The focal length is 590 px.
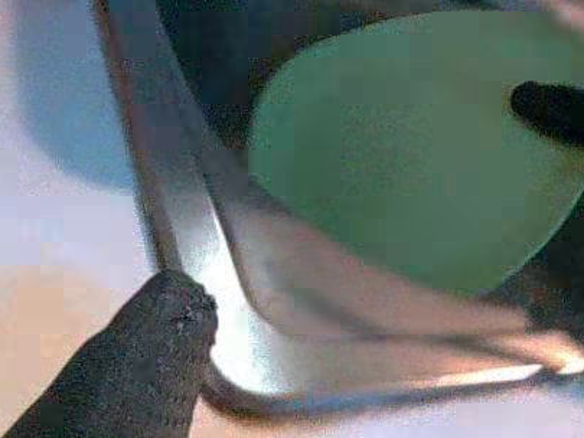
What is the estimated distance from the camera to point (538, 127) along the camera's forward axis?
1.028 feet

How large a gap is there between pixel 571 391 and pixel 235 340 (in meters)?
0.135

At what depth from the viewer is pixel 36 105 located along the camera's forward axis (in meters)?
0.213

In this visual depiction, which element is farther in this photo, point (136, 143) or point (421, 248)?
point (421, 248)

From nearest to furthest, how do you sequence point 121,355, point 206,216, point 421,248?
point 121,355
point 206,216
point 421,248

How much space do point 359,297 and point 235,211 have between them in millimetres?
54

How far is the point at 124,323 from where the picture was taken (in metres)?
0.083

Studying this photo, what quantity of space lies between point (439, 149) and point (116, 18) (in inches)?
6.60

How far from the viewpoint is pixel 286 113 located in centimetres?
29.1

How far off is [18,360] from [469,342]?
144 millimetres

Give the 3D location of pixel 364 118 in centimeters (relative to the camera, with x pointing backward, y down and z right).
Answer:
(-29.3, -4.9, 3.6)

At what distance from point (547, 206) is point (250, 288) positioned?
173 millimetres

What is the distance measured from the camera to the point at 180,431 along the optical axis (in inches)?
3.31

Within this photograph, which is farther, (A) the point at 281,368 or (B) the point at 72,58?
(B) the point at 72,58

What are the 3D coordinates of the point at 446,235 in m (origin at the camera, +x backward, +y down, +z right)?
(-0.279, 0.008, 0.075)

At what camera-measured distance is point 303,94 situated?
0.298 meters

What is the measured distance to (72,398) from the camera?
68 millimetres

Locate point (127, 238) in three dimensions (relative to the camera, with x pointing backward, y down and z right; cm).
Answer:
(-17.7, 0.6, -4.8)

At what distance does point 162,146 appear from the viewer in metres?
0.224

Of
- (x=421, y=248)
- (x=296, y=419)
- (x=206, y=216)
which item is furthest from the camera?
(x=421, y=248)

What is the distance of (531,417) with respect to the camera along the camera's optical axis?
0.194 m

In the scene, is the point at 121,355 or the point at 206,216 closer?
the point at 121,355

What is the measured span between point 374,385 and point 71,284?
90mm
